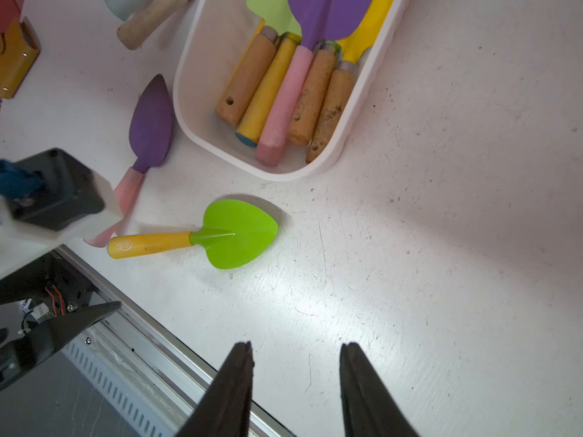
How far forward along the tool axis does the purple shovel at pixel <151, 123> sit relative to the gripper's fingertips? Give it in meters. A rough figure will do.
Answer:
The purple shovel at pixel <151, 123> is 0.26 m ahead.
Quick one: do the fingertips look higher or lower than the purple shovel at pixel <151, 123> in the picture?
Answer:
The fingertips are lower in the picture.
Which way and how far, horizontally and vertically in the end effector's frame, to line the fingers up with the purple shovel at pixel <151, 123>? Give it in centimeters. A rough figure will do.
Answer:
The in-plane displacement from the gripper axis to the purple shovel at pixel <151, 123> amounts to 19 cm left and 5 cm up.
